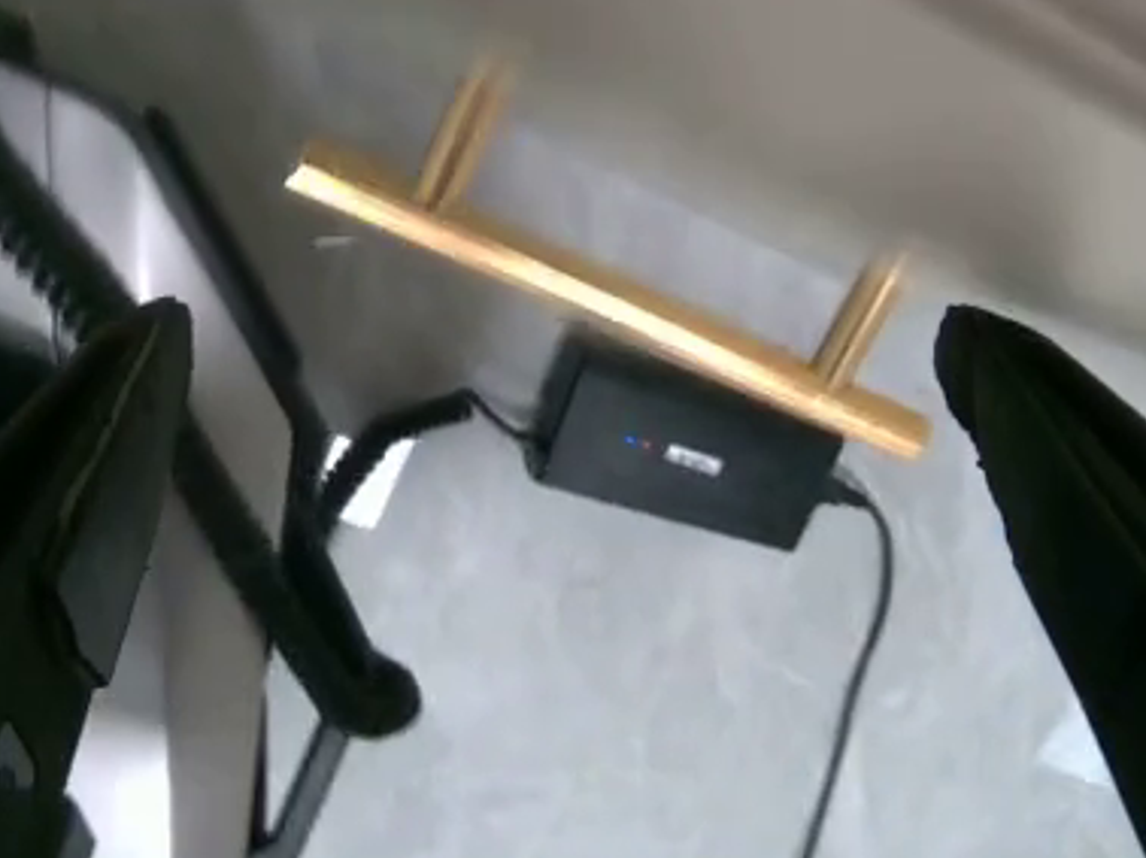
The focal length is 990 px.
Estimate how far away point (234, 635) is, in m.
0.483
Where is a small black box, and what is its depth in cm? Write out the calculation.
Location: (701, 444)
Edge pixels: (541, 399), (822, 498)
Size in the image = √((822 − 541)² + (498 − 399)²) = 298 px
Actual size ≈ 24.1 cm
Distance = focal length × actual size / size in the image = 990 × 24.1 / 298 = 80.1 cm
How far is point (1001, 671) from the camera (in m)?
0.914
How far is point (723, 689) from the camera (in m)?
0.890
